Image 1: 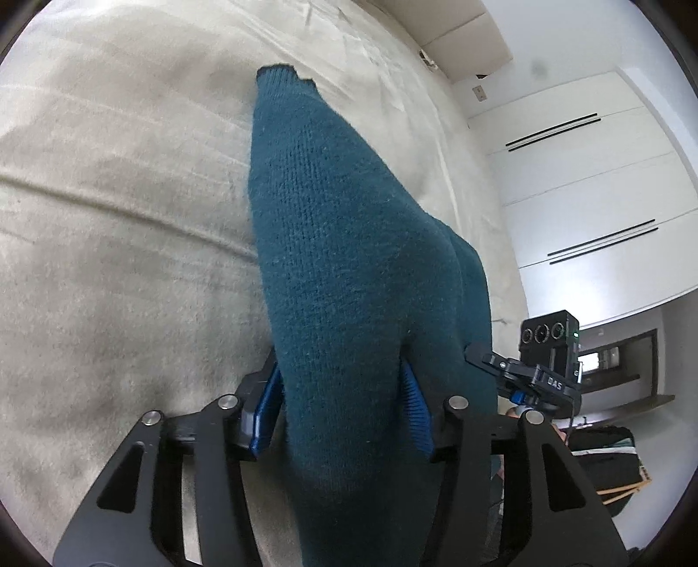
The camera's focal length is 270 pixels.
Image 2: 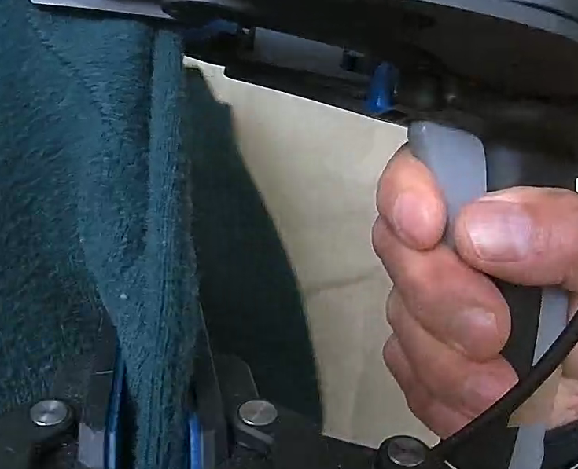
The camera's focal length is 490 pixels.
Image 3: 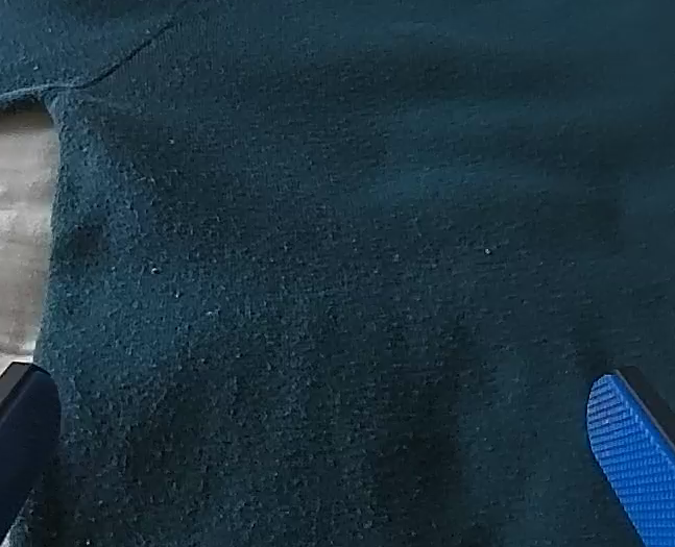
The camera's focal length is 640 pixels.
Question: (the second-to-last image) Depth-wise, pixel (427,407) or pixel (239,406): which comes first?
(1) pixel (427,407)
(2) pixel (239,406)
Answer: (2)

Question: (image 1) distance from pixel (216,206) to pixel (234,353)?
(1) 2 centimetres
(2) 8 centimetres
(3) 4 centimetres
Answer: (2)

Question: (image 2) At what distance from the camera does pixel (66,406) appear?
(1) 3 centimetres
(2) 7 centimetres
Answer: (2)

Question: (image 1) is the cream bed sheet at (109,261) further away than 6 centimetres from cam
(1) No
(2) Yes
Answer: (2)

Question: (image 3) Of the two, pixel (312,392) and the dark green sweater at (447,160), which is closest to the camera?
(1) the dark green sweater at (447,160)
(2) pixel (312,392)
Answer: (2)

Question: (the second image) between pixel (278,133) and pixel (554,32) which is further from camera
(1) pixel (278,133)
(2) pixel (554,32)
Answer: (1)

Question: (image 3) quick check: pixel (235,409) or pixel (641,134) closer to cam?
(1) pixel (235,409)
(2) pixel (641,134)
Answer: (1)

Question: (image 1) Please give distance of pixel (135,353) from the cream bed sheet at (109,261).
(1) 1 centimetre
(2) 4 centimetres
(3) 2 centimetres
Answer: (2)

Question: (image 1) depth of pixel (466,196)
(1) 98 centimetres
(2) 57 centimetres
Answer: (2)

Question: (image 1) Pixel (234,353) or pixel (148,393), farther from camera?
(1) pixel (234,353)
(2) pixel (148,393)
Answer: (1)

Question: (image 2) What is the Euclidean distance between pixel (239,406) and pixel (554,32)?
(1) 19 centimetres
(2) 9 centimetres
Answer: (2)

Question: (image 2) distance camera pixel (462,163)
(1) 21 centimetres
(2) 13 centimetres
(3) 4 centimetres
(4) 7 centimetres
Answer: (2)

